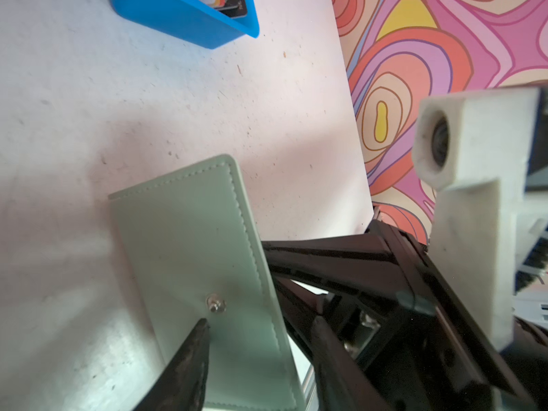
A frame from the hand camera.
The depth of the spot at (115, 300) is 11 cm.
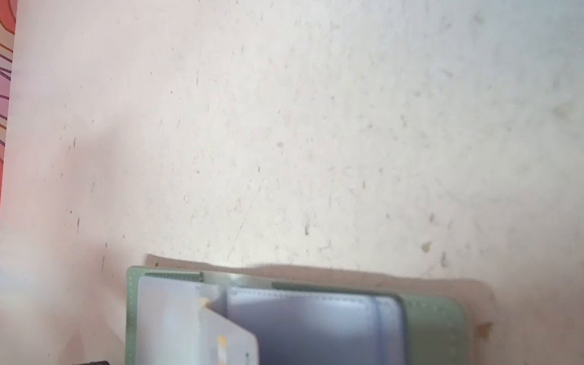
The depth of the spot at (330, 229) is 12 cm.
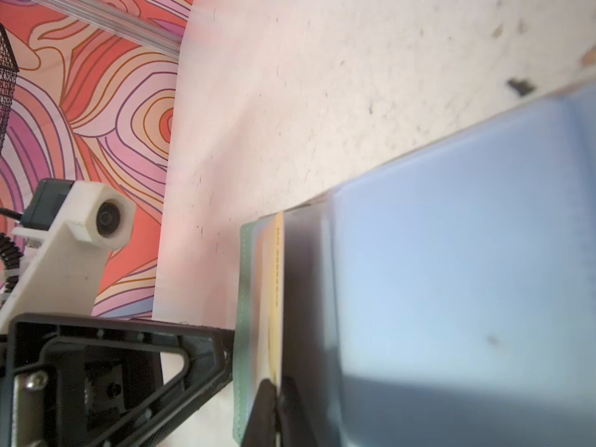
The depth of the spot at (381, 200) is 8 cm.
